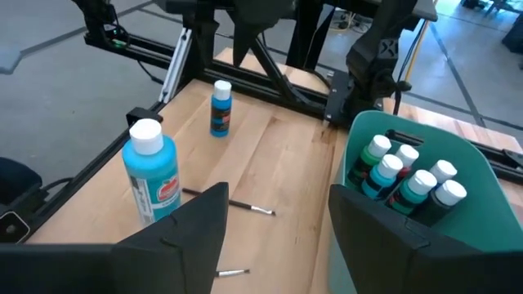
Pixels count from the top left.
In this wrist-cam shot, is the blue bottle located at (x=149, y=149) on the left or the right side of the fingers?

Left.

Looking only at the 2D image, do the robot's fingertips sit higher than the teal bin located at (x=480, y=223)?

Yes.

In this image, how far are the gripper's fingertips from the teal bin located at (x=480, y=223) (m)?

Approximately 0.351 meters.

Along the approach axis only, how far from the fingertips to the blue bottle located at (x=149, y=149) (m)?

Approximately 0.130 meters.

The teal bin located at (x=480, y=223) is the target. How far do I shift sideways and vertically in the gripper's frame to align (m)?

0.265 meters right, 0.146 meters down.

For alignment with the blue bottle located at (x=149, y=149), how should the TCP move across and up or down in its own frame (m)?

0.111 meters left, 0.030 meters down.

